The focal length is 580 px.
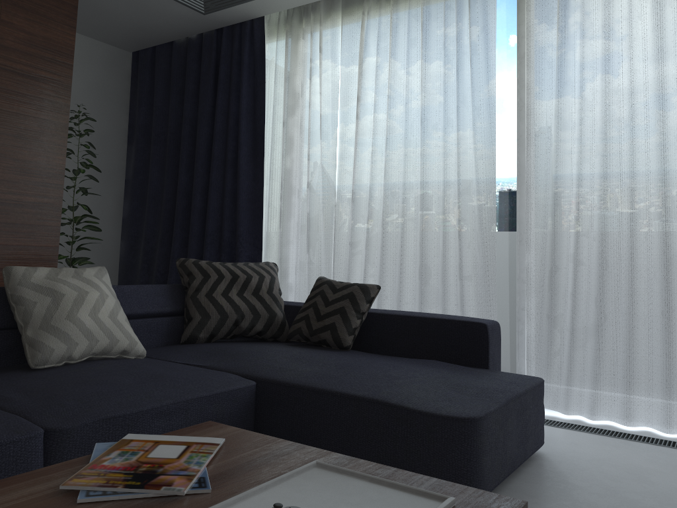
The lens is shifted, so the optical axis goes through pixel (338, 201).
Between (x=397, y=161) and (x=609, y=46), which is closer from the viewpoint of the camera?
(x=609, y=46)

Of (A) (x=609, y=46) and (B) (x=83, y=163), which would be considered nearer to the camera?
(A) (x=609, y=46)

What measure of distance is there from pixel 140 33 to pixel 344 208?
7.69 ft

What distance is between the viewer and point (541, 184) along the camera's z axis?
3.17 metres

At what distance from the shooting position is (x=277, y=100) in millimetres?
4338

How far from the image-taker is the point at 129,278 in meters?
4.99

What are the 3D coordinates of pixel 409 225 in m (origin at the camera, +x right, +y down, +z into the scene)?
(0.44, 0.15, 3.63)

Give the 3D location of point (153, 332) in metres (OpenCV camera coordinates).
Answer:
(-0.91, 0.64, 2.88)

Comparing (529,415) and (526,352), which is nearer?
(529,415)

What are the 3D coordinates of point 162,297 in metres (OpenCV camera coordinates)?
(-0.91, 0.50, 3.01)

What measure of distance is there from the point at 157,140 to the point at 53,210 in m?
1.53

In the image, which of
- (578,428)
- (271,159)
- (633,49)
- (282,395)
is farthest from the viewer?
(271,159)

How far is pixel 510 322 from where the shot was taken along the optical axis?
3319mm

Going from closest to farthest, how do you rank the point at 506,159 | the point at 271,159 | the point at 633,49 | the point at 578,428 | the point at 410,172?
the point at 578,428, the point at 633,49, the point at 506,159, the point at 410,172, the point at 271,159

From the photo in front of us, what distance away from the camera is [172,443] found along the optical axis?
1.25 meters

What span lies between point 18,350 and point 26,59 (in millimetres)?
1860

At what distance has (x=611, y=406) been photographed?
287 centimetres

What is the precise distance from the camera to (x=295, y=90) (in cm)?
427

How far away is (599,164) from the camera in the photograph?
2.99 m

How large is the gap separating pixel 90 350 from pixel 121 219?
2.99m

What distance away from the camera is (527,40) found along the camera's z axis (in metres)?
3.27

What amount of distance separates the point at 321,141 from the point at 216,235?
1.13 meters

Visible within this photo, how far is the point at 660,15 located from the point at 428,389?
2165 mm
